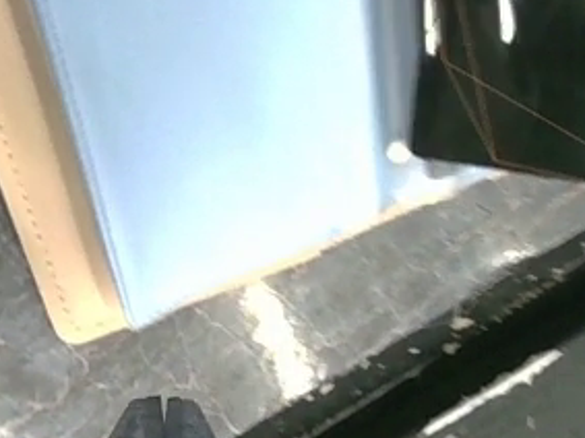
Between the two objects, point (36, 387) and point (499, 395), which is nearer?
point (36, 387)

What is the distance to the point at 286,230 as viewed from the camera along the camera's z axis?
18.7cm

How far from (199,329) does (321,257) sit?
0.03 meters

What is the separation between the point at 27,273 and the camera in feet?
0.56

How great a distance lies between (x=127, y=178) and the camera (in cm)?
16.4

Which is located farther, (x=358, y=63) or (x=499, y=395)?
(x=499, y=395)

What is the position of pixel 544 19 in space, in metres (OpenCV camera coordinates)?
(0.042, -0.033, 0.162)

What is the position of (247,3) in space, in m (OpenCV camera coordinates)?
(-0.009, -0.037, 0.160)

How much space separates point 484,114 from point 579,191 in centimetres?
6.6

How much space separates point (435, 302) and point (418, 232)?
0.073 feet

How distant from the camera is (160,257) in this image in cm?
17.4

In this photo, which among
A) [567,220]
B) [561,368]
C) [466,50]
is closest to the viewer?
[466,50]

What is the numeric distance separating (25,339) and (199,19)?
7.2 cm

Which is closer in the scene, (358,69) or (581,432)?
(358,69)

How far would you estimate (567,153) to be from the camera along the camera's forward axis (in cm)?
17.4

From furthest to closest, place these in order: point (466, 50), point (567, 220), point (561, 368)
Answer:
point (561, 368), point (567, 220), point (466, 50)

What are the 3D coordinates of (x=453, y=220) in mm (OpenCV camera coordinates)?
(36, 1, 216)

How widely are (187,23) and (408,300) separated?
96 millimetres

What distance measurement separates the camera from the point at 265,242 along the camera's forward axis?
0.19 m

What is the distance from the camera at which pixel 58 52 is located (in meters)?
0.14

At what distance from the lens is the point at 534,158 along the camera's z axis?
17.6cm

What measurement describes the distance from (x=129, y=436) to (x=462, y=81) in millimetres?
94

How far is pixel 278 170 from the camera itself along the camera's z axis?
17.8 centimetres
